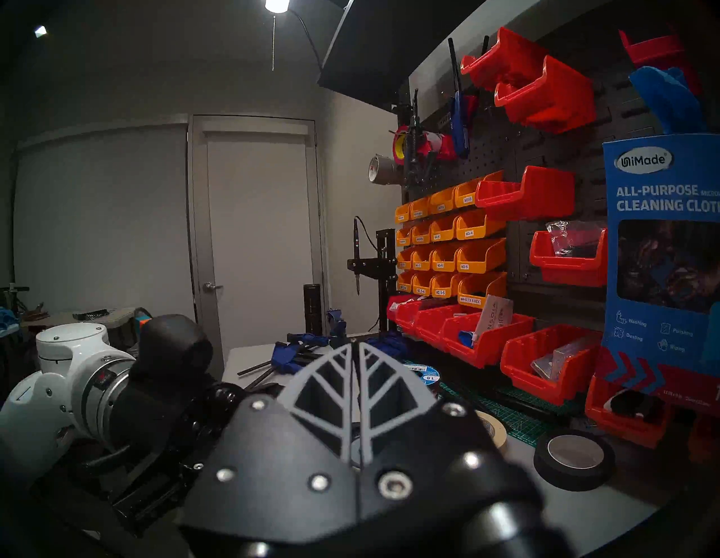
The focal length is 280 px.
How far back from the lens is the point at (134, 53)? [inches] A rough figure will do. 67 inches
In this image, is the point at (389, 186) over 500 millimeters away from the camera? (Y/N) Y
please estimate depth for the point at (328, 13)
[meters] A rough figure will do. 1.64 meters
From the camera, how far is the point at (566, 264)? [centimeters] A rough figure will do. 32 centimeters
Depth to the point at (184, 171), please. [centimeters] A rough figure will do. 211 centimeters
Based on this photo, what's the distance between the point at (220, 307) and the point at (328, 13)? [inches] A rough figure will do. 95 inches
